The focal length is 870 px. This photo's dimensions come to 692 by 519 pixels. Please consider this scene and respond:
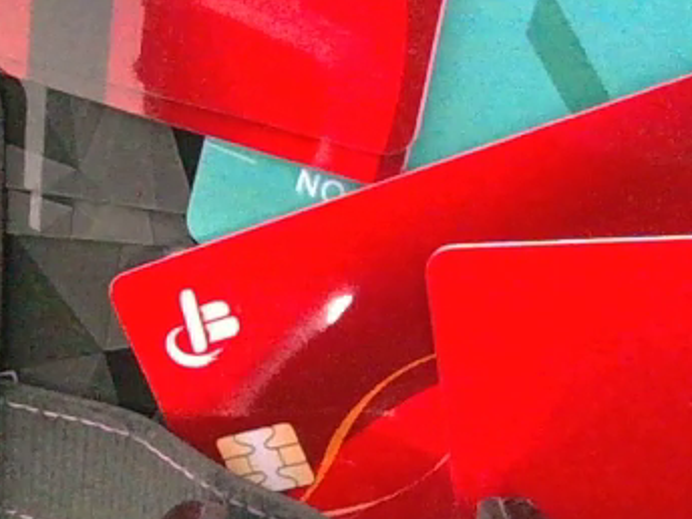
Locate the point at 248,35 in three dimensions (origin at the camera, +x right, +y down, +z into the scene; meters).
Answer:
(-0.010, -0.024, 0.091)

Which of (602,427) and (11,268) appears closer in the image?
(602,427)

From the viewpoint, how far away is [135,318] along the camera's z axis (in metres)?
0.104

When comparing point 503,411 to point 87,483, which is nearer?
point 503,411

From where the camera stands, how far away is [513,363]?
90 millimetres

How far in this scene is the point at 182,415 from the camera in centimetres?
10.6

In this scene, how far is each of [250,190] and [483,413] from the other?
3.5 centimetres

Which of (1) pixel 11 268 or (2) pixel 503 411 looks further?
(1) pixel 11 268

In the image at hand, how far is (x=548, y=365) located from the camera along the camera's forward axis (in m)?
0.088

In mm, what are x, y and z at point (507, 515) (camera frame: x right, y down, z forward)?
(17, 26, 89)

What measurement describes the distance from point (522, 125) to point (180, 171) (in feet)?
0.130

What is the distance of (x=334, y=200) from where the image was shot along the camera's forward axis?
0.093m

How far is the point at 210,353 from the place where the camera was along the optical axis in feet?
0.336

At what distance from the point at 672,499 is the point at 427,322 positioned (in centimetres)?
3.1

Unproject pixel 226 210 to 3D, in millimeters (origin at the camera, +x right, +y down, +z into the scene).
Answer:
(-14, -6, 98)

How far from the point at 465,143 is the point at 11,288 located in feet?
0.208

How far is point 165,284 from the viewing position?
0.102m

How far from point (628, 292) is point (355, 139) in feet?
0.103

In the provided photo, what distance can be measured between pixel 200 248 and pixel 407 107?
0.030m

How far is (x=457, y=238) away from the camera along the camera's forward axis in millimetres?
89

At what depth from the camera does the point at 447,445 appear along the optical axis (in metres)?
0.095
